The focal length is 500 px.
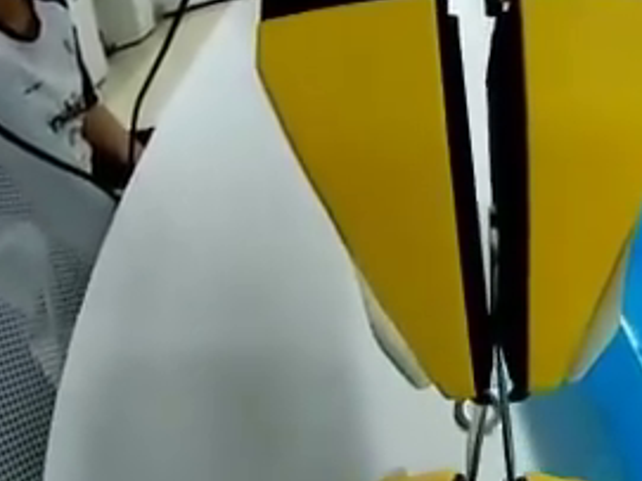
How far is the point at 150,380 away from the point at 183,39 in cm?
392.4

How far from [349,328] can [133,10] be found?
430.7cm

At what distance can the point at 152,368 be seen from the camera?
215mm

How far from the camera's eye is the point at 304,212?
276 millimetres

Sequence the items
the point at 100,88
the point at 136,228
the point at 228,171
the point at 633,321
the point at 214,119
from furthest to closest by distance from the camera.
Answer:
the point at 100,88 > the point at 214,119 > the point at 228,171 > the point at 136,228 > the point at 633,321

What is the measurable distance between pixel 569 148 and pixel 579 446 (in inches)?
5.38

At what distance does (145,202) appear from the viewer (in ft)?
1.068

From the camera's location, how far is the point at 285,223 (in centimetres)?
27.3

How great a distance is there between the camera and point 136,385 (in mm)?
210

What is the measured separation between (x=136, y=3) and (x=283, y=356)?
4.292 metres

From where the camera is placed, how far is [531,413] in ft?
0.515

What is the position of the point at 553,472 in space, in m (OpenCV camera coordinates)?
(0.071, 0.077, 0.138)

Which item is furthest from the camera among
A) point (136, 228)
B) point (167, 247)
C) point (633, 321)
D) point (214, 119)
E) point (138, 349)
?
point (214, 119)

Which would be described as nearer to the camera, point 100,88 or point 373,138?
point 373,138

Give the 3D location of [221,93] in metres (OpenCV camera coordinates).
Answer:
(-0.098, -0.131, 0.444)

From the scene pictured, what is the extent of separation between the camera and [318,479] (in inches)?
6.27

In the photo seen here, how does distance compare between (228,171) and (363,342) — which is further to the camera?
(228,171)

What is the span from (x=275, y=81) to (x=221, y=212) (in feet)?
0.812

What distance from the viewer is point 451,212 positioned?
2.04 inches

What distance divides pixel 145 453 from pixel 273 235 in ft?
0.425

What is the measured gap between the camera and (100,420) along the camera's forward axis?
0.199m

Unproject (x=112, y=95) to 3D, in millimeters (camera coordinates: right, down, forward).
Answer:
(-1423, -897, 2994)

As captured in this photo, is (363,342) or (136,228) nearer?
(363,342)
